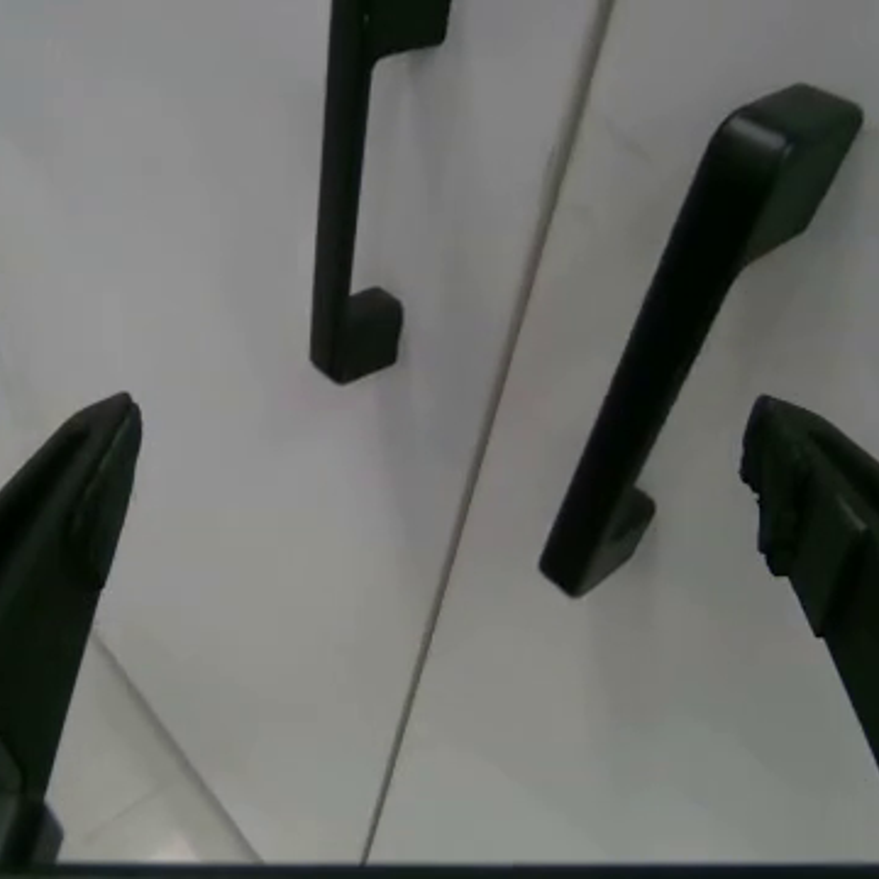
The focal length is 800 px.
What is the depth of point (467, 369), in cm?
18.0
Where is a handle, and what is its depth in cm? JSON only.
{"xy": [777, 147], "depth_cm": 9.3}
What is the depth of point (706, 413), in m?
0.14
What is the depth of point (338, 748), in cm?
33.4
